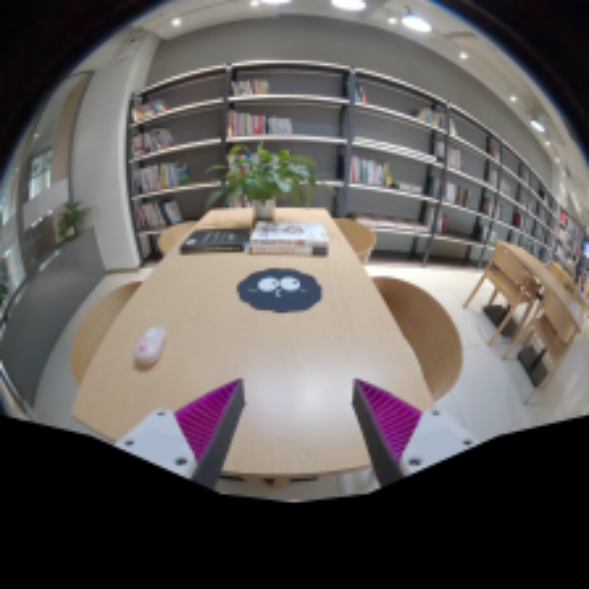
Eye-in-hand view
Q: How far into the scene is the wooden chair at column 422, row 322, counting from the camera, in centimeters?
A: In camera coordinates, the wooden chair at column 422, row 322 has a depth of 63.8 cm.
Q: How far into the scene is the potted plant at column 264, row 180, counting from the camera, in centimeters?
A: In camera coordinates, the potted plant at column 264, row 180 has a depth of 77.5 cm.
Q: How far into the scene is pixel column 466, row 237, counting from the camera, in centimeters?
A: In camera coordinates, pixel column 466, row 237 has a depth of 239.3 cm.
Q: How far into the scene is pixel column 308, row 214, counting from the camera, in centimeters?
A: In camera coordinates, pixel column 308, row 214 has a depth of 123.2 cm.
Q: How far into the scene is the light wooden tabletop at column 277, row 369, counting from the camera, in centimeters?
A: In camera coordinates, the light wooden tabletop at column 277, row 369 has a depth of 39.5 cm.
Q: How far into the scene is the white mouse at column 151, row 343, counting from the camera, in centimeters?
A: In camera coordinates, the white mouse at column 151, row 343 has a depth of 37.8 cm.
